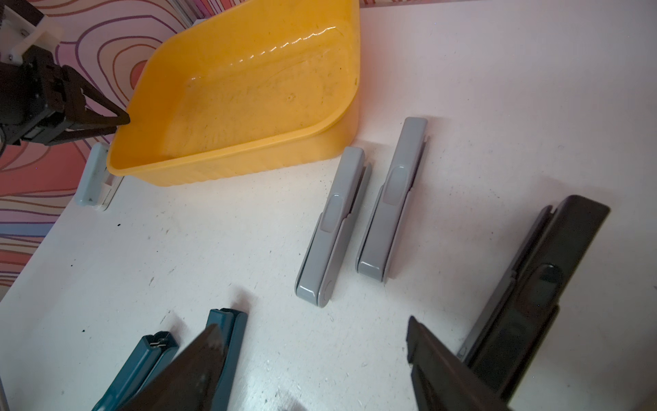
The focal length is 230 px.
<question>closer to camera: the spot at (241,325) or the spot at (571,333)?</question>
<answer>The spot at (571,333)</answer>
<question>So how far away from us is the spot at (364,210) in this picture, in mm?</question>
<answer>Around 237 millimetres</answer>
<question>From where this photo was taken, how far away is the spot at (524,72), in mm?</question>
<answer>Around 232 millimetres</answer>
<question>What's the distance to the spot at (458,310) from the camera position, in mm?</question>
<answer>Around 181 millimetres</answer>
